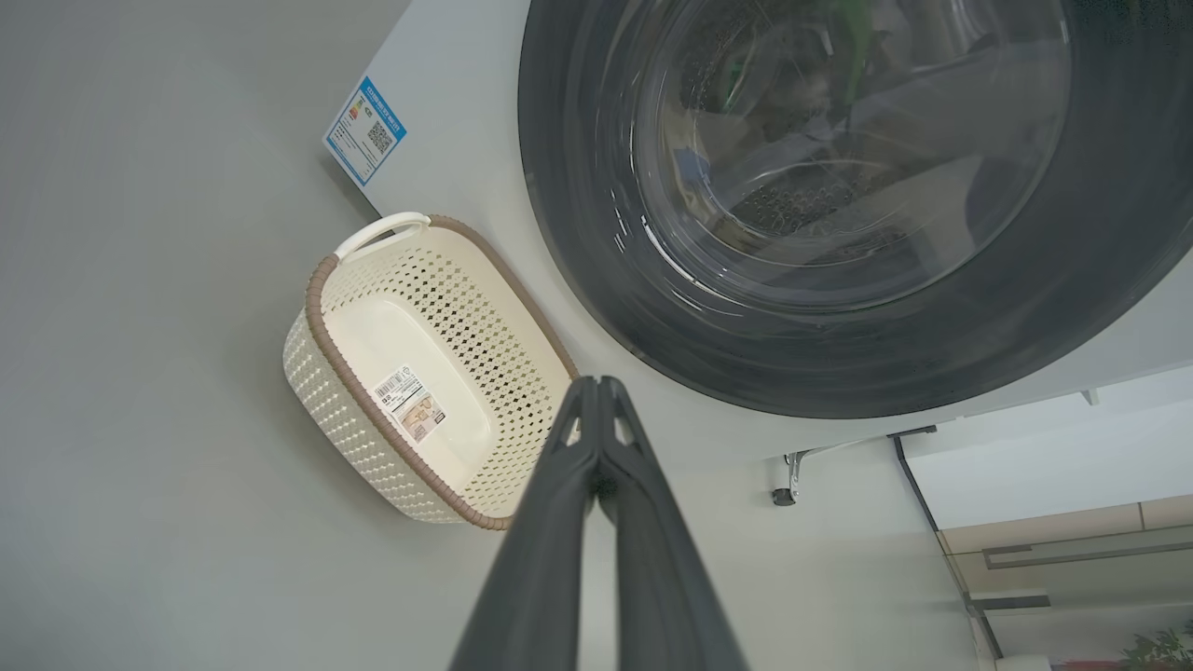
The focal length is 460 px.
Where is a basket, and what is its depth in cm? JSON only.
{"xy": [429, 364], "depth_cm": 55.6}
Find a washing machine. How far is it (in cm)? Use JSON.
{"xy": [830, 203], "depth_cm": 38.8}
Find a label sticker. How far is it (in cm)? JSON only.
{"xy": [366, 133], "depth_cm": 50.0}
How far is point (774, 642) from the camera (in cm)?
95.2
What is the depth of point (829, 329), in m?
0.41
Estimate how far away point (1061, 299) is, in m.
0.31
